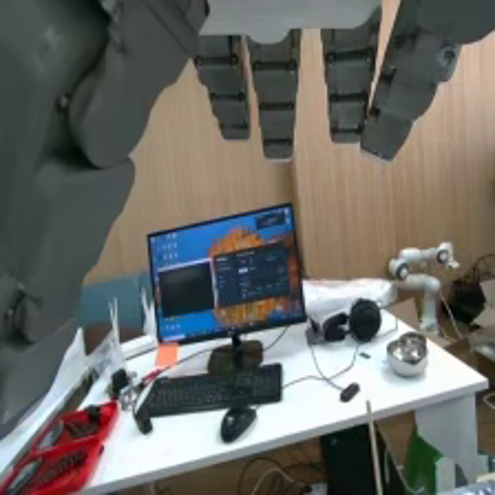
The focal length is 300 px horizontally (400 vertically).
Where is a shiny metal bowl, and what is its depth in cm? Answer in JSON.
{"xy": [407, 354], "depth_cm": 85.6}
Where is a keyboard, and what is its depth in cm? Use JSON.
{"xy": [264, 383], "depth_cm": 92.4}
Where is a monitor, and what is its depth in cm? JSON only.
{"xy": [237, 275], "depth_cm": 110.0}
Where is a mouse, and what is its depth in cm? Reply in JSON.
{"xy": [235, 420], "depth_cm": 77.0}
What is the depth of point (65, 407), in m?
1.117
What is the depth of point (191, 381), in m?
1.015
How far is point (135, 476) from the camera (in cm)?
71.7
